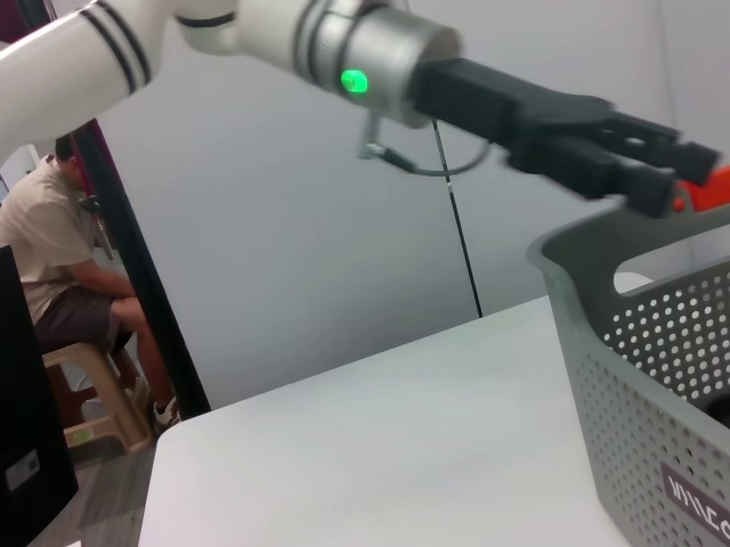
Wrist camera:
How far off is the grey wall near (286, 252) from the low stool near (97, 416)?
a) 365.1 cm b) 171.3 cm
b

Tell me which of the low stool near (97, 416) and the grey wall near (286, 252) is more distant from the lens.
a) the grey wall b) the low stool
b

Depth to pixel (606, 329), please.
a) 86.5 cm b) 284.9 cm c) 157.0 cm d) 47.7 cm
d

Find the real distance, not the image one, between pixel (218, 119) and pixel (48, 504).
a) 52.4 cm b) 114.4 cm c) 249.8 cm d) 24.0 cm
a

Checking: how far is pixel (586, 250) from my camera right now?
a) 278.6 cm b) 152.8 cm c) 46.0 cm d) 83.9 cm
c

